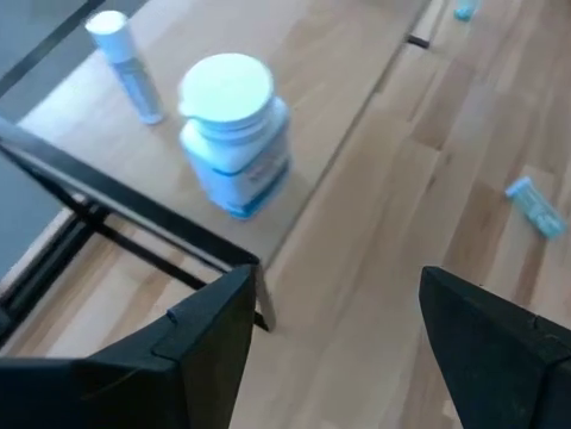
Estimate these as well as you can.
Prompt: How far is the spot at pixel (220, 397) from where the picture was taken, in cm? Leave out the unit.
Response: 7.7

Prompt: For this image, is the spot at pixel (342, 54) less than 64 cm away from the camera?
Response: yes

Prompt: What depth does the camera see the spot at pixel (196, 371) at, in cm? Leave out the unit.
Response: 6.5

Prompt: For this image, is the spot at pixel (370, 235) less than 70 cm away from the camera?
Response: yes

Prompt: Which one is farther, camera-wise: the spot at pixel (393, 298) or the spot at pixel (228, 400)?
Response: spot at pixel (393, 298)

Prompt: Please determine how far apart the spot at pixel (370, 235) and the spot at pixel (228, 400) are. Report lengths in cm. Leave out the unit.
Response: 31.6

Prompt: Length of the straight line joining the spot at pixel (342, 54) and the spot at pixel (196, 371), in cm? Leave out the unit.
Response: 27.1

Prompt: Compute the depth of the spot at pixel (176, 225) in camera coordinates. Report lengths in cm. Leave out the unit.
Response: 19.6

